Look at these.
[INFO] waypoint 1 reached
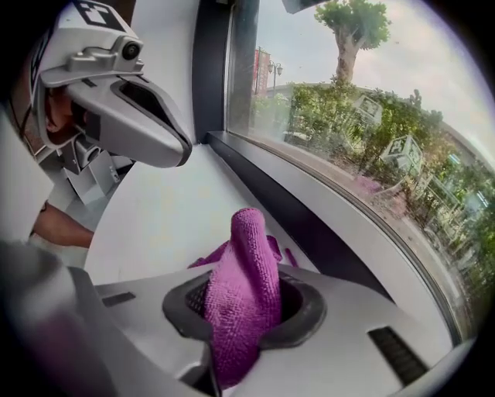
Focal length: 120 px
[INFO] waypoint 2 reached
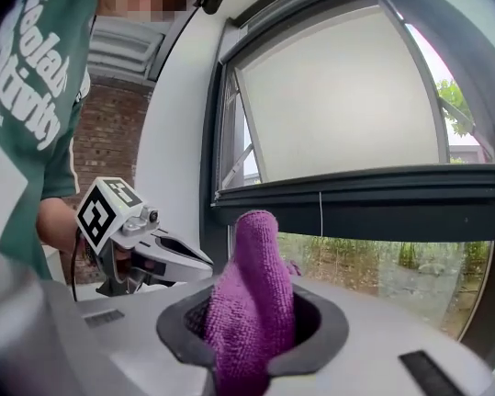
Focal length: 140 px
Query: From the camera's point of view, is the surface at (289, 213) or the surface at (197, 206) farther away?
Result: surface at (197, 206)
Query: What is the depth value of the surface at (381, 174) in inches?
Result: 7.0
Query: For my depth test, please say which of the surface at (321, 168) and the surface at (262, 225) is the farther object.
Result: surface at (321, 168)
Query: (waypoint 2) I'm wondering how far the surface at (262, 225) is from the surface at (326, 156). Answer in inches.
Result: 20.4
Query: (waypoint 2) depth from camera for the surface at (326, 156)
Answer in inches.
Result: 19.0
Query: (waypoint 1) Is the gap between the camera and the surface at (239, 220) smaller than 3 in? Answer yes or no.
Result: no
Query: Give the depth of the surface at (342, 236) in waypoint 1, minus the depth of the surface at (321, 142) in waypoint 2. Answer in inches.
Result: -15.9
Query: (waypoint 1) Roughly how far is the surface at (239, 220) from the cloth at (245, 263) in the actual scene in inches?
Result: 1.5
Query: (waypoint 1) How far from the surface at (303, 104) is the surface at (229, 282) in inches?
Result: 10.8
